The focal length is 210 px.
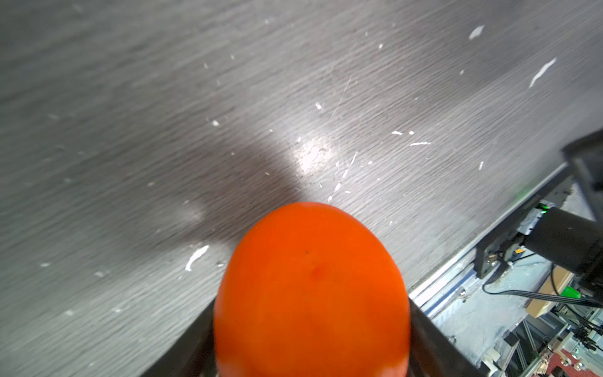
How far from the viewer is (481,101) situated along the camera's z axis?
0.165 meters

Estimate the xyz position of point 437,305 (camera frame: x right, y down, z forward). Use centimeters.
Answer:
(17.0, 15.1, 27.4)

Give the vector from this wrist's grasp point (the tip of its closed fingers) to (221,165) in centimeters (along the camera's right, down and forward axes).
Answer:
(-3.9, -5.7, 0.2)

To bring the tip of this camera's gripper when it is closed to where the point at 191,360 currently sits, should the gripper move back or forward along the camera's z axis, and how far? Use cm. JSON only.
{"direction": "back", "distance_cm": 4.1}

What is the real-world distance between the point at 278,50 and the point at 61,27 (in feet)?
0.222

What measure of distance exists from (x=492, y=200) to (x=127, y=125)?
0.325 m

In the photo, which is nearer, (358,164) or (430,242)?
(358,164)

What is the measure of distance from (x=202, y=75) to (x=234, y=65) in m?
0.013

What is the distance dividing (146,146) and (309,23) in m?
0.083

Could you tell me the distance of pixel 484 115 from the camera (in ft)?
0.569

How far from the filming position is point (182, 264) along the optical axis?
0.348 ft

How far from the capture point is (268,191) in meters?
0.113

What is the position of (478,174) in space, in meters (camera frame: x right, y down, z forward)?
(0.167, -0.006, 0.205)

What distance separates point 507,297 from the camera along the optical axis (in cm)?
42.1

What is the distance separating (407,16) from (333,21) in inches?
1.78

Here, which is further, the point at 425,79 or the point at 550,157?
the point at 550,157

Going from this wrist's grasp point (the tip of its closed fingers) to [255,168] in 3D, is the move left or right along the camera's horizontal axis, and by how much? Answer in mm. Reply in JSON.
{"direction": "left", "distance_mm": 25}

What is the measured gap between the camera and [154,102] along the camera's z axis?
7.8 cm

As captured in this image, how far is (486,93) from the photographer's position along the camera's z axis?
16.4 cm

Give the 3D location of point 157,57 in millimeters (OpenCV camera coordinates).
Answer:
(-53, -41, 74)

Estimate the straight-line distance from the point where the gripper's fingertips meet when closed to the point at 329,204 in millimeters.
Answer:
56

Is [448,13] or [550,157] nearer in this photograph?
[448,13]

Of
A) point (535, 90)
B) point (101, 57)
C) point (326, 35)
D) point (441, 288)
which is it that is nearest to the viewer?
point (101, 57)

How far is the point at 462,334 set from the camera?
37.4 cm

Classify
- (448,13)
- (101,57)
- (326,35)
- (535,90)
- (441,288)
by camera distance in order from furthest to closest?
(441,288) > (535,90) > (448,13) > (326,35) > (101,57)

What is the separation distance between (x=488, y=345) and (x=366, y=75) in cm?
71.5

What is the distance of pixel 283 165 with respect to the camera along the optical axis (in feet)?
0.363
